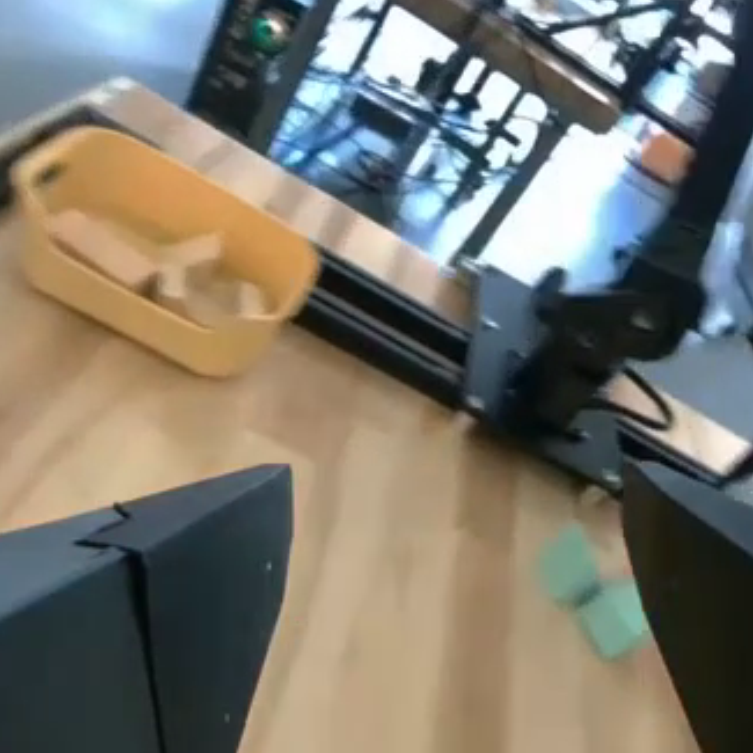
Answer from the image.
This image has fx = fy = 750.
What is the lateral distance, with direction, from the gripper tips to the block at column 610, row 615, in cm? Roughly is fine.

11 to the right

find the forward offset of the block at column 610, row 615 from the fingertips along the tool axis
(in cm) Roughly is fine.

25

